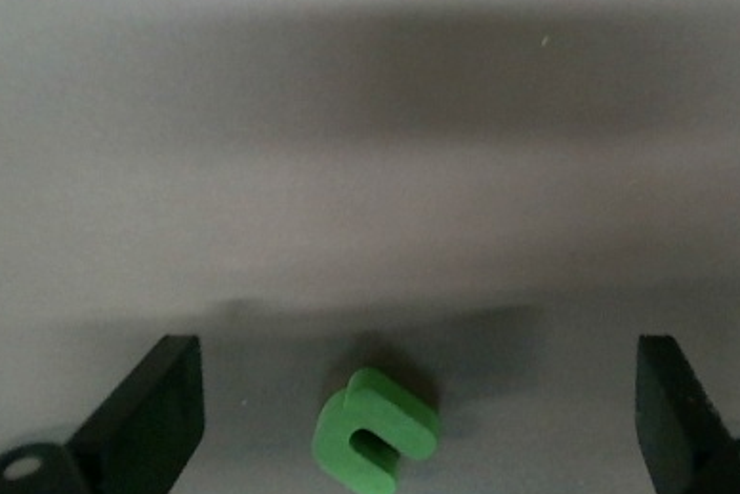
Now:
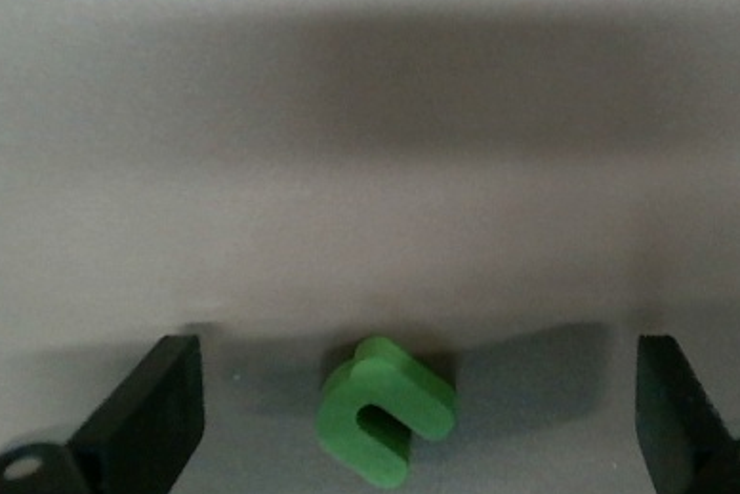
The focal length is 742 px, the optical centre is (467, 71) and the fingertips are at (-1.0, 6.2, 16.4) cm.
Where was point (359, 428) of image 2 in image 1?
[352, 449]
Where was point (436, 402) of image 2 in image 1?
[421, 427]
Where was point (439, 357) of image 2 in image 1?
[424, 375]
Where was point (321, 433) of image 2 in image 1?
[317, 453]
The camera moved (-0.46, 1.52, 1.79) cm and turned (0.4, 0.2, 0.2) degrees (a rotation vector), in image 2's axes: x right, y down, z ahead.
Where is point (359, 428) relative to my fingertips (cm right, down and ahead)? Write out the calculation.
In image 1: (352, 449)
Lens distortion: small, but the shift is too small to rely on once the turn is undone
Estimated depth ≈ 14.5 cm
Right of the camera = (x - centre x) · depth / focal length = (359 - 467) · 14.5 / 742 = -2.1 cm
Down from the camera = (y - centre y) · depth / focal length = (428 - 71) · 14.5 / 742 = 7.0 cm
Offset = (right, down, depth) - fingertips = (-2.1, 7.0, 14.5) - (-1.0, 6.2, 16.4) = (-1.1, 0.8, -1.9) cm
Would closing now pinch that exact spot? yes
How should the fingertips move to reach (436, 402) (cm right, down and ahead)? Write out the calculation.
In image 1: (421, 427)
Lens distortion: small
With the camera's turn undone = (421, 427) rotated by (-0.4, -0.2, -0.2) degrees = (419, 434)
Parallax in y = 434 - 402 = 32 px
Pixels from centre = 434 - 71 = 363 px
Depth = (focal length · move down - pixels from centre · move ahead) / parallax = (742 · 1.52 - 363 · 1.79) / 32 = (1127.84 - 649.77) / 32 = 478.07 / 32 = 14.9 cm
Right of the camera = (x - centre x) · depth / focal length = (436 - 467) · 14.9 / 742 = -0.6 cm
Down from the camera = (y - centre y) · depth / focal length = (402 - 71) · 14.9 / 742 = 6.6 cm
Offset = (right, down, depth) - fingertips = (-0.6, 6.6, 14.9) - (-1.0, 6.2, 16.4) = (0.4, 0.4, -1.5) cm
Would closing now pinch that exact spot? yes
